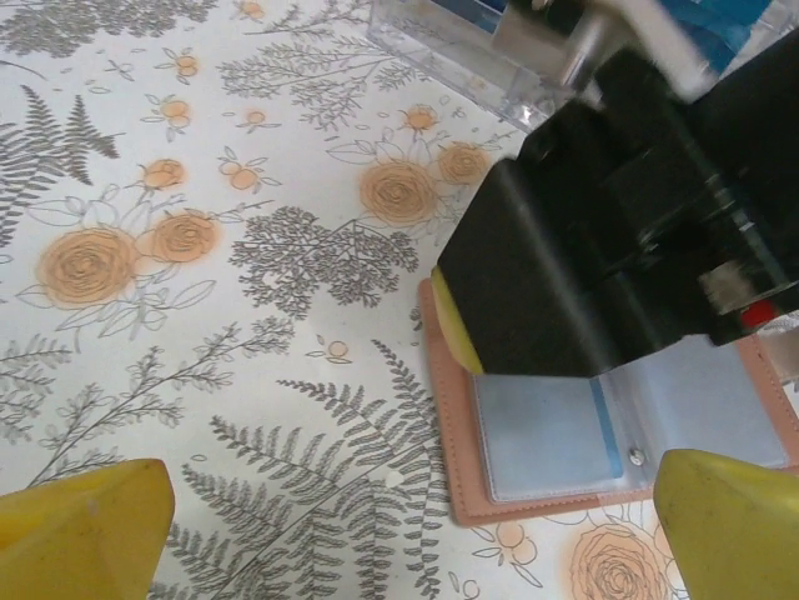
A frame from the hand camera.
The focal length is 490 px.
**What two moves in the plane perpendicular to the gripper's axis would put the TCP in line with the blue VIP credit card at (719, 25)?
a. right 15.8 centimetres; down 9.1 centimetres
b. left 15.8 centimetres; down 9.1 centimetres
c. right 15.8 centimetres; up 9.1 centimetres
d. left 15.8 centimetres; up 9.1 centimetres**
c

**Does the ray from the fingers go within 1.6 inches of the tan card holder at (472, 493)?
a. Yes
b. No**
b

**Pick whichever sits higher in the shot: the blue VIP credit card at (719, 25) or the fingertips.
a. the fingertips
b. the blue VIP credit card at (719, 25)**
b

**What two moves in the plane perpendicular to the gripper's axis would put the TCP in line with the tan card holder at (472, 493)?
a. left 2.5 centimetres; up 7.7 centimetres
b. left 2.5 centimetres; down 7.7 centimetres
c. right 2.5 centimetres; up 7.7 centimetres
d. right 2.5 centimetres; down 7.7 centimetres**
d

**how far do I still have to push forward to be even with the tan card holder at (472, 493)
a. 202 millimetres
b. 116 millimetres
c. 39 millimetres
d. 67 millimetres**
d

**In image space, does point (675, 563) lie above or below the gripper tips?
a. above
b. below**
b

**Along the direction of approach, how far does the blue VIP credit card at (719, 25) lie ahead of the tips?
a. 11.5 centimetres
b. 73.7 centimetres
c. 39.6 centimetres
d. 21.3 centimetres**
d

